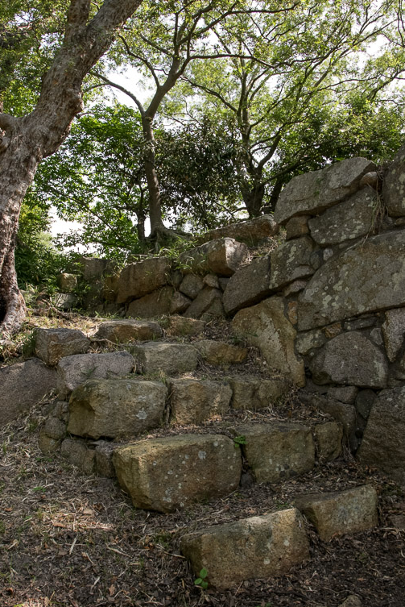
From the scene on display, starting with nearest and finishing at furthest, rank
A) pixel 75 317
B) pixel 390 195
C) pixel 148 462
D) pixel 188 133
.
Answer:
pixel 148 462 → pixel 390 195 → pixel 75 317 → pixel 188 133

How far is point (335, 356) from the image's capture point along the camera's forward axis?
10.8 ft

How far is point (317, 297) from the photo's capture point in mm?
3451

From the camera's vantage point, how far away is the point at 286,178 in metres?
8.59

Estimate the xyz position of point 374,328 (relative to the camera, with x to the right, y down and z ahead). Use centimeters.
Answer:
(111, 16, 312)

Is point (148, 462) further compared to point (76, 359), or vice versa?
point (76, 359)

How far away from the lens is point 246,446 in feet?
9.40

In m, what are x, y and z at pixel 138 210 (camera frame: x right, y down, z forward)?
(-1.20, -1.72, 9.12)

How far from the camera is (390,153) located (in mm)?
7696

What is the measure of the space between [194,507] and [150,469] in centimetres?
32

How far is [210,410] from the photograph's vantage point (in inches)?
126

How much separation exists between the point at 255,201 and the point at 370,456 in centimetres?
614

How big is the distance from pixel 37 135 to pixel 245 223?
2162 millimetres

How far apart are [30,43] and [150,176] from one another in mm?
2483

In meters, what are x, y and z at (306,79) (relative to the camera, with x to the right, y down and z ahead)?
(1.98, -4.26, 9.32)

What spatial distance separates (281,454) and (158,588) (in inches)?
42.6

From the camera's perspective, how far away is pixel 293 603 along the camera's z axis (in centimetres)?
208

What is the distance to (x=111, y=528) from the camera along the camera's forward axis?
2.47 meters

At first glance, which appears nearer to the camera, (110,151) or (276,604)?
(276,604)

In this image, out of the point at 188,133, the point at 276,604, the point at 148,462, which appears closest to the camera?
the point at 276,604

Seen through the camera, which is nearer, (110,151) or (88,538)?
(88,538)

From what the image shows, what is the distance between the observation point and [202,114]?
10.6 metres

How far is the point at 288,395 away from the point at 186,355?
80 centimetres
